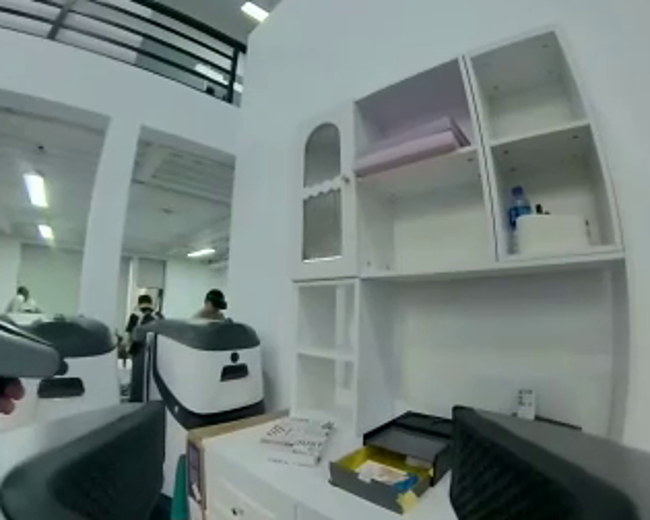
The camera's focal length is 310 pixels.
package visible? (Y/N)
Answer: Y
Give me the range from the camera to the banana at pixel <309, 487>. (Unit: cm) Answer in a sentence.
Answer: I can't spot any banana.
Camera-to-spot at pixel <360, 421> range, in cm? Tell me briefly.
Answer: Estimated at 91.0 centimeters.
What's the depth of the spot at pixel <531, 36> in this frame, in cm? Tell me briefly.
Answer: About 68.6 centimeters from the camera.
